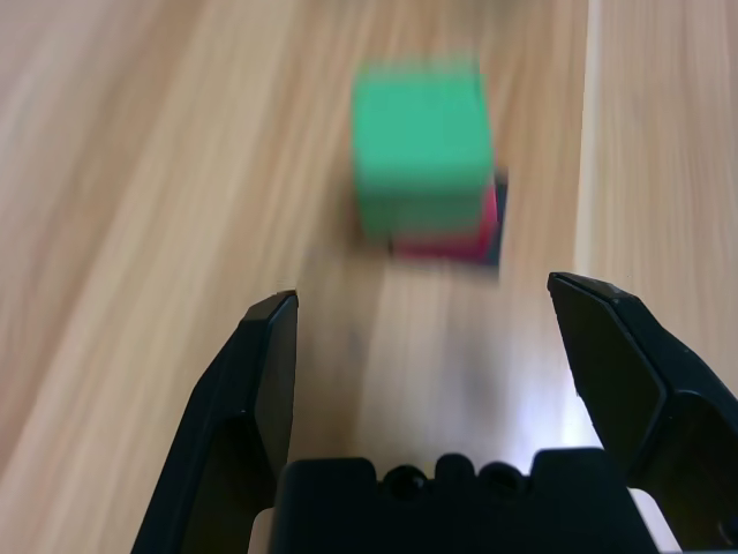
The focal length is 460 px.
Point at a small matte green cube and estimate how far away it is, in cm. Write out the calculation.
Position in the image: (423, 158)
Edges: (354, 155), (491, 144)
Size in pixels = √((491 - 354)² + (155 - 144)²) = 137 px
Physical size ≈ 4.3 cm
Depth = focal length · physical size / size in pixels = 460 · 4.3 / 137 = 14.4 cm
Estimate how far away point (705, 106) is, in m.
0.22
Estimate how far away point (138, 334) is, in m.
0.20
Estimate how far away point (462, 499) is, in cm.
5.8
